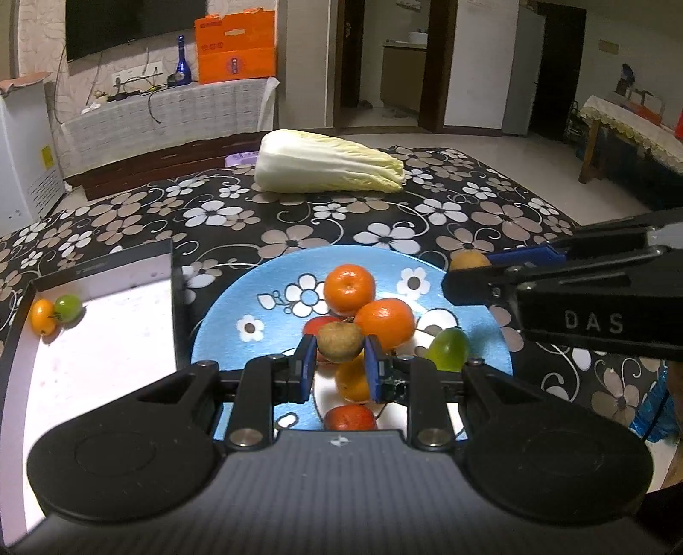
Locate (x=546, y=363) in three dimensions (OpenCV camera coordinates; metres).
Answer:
(0.171, 0.080, 0.217)

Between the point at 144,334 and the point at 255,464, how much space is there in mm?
225

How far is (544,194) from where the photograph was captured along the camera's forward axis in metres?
1.72

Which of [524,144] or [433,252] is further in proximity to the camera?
[524,144]

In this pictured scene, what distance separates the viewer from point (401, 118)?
9.586 ft

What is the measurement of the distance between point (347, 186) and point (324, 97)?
190.7cm

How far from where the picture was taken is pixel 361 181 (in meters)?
0.41

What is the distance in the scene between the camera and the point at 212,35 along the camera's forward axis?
1.18 meters

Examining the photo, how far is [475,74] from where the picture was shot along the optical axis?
2.26 m

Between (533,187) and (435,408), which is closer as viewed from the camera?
(435,408)

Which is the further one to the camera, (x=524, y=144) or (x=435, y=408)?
(x=524, y=144)

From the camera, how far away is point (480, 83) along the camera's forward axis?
232.9cm

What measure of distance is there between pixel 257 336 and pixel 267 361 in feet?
0.43

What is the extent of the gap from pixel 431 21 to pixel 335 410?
2.95 m

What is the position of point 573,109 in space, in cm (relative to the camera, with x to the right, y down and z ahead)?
(303.9, -206.7, 294.6)

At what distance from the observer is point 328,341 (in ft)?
0.50

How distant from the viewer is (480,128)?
264.1 cm
